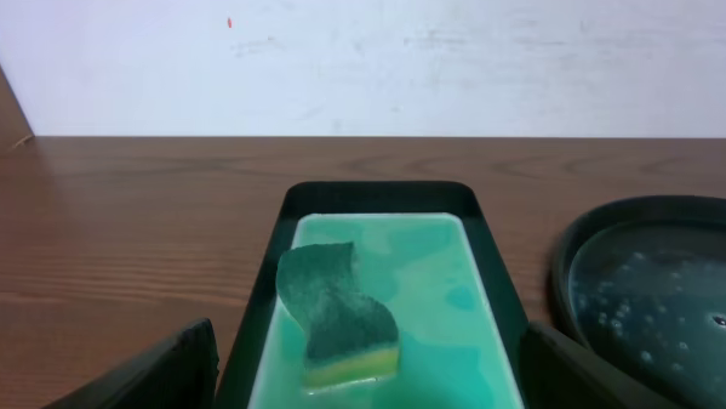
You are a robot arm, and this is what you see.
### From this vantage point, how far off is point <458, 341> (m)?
Estimated at 0.284 m.

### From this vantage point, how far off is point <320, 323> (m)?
Estimated at 0.265 m.

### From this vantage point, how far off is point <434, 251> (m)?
Estimated at 0.369 m.

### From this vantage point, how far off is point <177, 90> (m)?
Estimated at 0.568 m.

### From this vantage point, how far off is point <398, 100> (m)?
Estimated at 0.568 m.

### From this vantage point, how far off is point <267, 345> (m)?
Estimated at 0.283 m.

